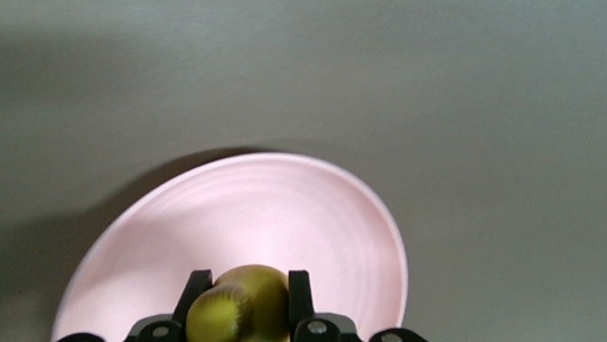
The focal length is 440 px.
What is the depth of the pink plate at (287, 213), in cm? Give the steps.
True size ≈ 17.4 cm
Edges: (88, 253), (402, 243)
Size in pixels = √((402 − 88)² + (253 − 243)²) = 314 px
Depth = focal length × true size / size in pixels = 440 × 17.4 / 314 = 24.4 cm
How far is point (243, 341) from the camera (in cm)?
12.0
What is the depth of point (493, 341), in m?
0.352
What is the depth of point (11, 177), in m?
0.200
